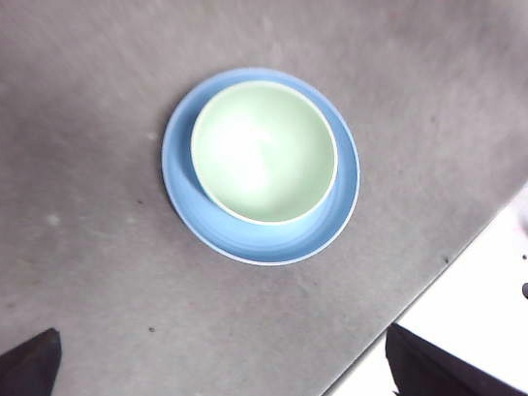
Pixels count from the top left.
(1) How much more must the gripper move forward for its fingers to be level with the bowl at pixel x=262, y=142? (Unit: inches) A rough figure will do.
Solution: 14 in.
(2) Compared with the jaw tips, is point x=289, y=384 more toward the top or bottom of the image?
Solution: Bottom.
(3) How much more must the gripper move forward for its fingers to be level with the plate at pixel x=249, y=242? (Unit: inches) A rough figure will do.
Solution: 12 in.
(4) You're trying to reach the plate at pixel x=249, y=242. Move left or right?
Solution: Right.
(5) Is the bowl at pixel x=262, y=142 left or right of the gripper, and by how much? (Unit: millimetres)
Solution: 37 mm right.
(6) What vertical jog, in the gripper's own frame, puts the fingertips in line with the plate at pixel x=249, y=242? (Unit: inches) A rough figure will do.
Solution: 4 in down.
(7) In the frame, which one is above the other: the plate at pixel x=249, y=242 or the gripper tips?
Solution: The plate at pixel x=249, y=242.
